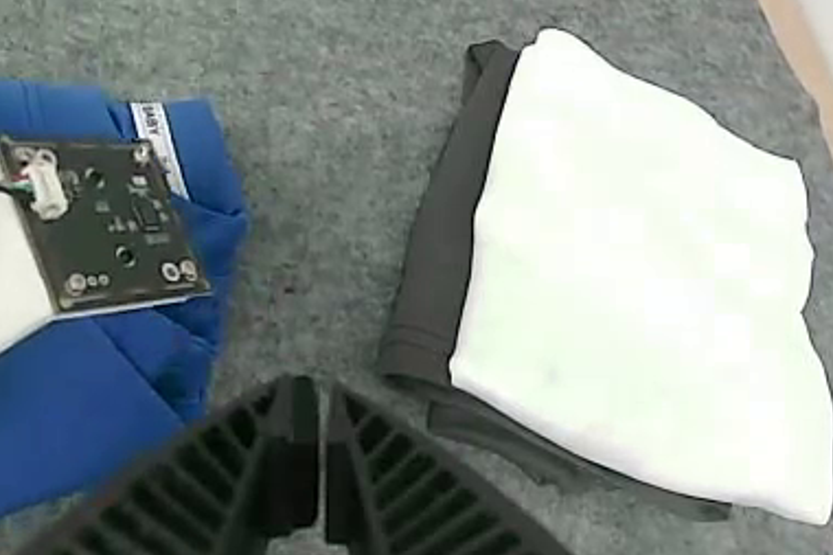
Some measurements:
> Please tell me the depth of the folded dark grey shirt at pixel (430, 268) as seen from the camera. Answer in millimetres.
367 millimetres
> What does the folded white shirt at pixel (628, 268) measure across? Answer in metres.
0.138 metres
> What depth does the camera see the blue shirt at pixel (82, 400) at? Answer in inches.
11.3 inches
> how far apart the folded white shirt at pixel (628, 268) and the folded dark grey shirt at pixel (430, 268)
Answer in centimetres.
7.6 centimetres
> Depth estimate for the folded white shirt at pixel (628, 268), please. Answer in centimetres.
37.7 centimetres
